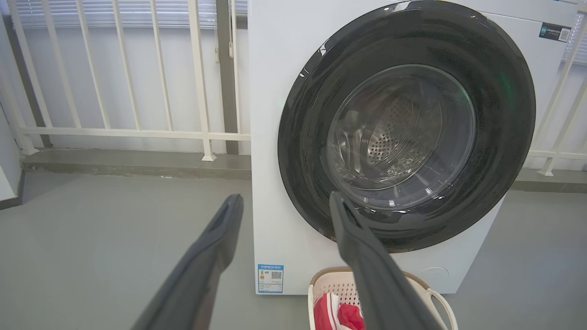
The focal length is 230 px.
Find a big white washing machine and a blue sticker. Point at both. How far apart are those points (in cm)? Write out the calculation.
Big white washing machine: pixel (400, 86), depth ≈ 41.5 cm
Blue sticker: pixel (269, 272), depth ≈ 55.6 cm
Offset across the image ≈ 48.4 cm
Depth offset = 55.6 - 41.5 = 14.1 cm
Total distance = √(offset across the image² + depth offset²) = √(48.4² + 14.1²) = 50.4 cm
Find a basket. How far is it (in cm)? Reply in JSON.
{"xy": [333, 281], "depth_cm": 54.9}
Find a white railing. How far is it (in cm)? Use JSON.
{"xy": [204, 135], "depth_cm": 120.6}
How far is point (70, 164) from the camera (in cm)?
116.7
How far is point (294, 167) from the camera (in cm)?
41.4
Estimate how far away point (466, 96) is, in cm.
39.2
